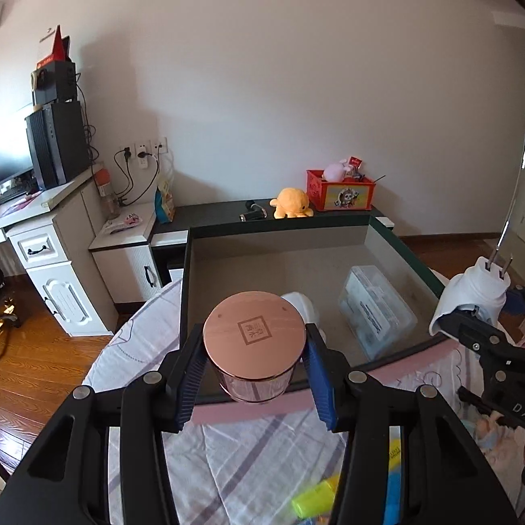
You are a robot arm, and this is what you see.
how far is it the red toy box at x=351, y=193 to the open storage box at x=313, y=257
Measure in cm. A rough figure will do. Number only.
98
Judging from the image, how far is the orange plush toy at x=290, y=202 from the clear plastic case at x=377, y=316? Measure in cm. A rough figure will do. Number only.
93
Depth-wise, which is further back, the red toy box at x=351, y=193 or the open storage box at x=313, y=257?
red toy box
